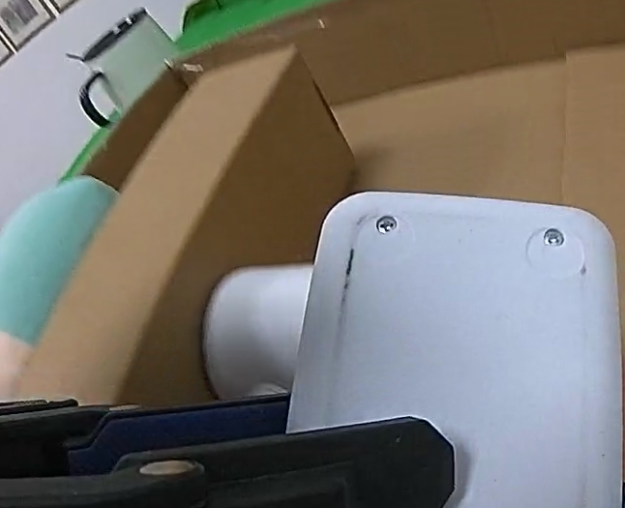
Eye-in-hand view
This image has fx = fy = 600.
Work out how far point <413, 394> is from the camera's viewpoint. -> 11.3 cm
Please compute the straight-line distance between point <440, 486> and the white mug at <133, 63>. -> 56.2 cm
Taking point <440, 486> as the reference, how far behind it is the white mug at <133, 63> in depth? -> 46.6 cm
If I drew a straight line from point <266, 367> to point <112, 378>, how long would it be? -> 5.4 cm
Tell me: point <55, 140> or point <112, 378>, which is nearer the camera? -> Point <112, 378>
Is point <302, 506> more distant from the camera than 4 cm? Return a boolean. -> True
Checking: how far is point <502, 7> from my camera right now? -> 32.0 cm
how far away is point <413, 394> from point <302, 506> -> 4.2 cm
